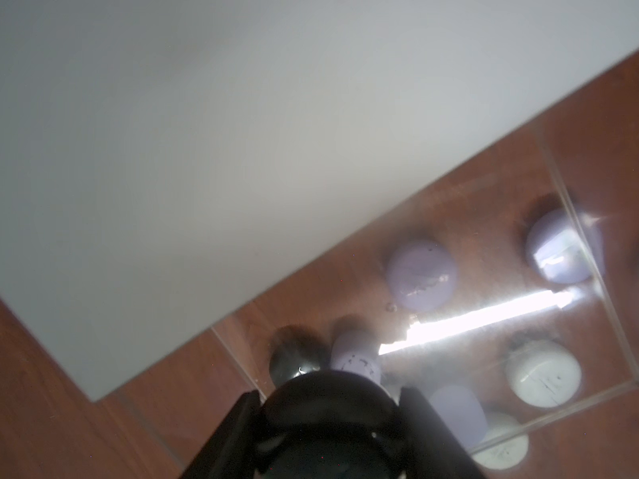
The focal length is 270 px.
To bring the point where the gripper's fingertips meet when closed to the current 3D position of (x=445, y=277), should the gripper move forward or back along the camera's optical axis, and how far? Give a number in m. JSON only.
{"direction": "forward", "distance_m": 0.090}

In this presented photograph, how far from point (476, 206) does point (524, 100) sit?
16.1 centimetres

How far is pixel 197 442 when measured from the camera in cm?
27.3

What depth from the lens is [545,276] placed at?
17.7 cm

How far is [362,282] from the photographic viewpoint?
21.3 cm

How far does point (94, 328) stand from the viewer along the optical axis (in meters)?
0.071

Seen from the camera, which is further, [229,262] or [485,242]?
[485,242]

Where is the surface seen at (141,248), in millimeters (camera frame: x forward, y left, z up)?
(65, 41, -2)

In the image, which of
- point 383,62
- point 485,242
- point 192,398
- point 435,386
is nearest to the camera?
point 383,62

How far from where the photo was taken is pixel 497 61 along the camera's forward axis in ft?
0.157

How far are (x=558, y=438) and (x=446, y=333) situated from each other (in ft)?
0.466

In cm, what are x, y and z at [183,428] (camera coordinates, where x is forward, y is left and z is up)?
(27.0, 13.4, -17.6)

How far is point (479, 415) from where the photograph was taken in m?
0.211

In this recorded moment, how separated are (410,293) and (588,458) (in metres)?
0.232

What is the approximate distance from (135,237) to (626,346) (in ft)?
1.066

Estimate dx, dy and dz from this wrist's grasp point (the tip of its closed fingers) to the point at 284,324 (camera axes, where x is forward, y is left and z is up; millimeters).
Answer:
(135, 34, -16)

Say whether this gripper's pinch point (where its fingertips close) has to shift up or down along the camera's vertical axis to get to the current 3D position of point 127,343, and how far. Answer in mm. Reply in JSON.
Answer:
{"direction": "up", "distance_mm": 26}

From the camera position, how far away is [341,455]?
6.5 centimetres

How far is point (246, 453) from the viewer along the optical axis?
65 mm

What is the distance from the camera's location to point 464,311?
0.208 m

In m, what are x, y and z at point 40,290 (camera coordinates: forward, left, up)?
(0.071, 0.070, -0.012)

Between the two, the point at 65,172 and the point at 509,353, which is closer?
the point at 65,172

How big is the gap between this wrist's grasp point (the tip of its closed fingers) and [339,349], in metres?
0.117

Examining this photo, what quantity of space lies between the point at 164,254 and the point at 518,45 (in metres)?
0.083

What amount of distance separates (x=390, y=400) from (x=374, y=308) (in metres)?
0.137

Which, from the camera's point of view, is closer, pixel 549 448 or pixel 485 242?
pixel 485 242

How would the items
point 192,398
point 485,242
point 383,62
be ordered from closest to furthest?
point 383,62
point 485,242
point 192,398
